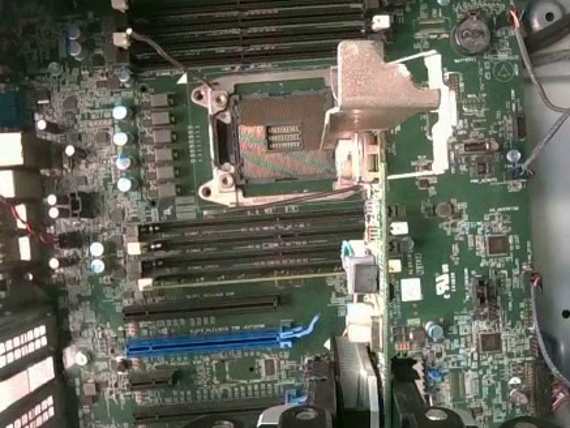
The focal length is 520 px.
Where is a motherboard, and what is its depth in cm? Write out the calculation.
Position in the image: (300, 188)
Opposite edges: (13, 237), (528, 194)
Apparent size = sqrt((528 - 13)**2 + (237 - 194)**2) = 517 px
True size ~ 29.7 cm
Distance from the camera = focal length * true size / apparent size = 520 * 29.7 / 517 = 29.9 cm
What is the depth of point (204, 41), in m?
0.296
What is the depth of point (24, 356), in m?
0.268
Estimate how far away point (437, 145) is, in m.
0.256
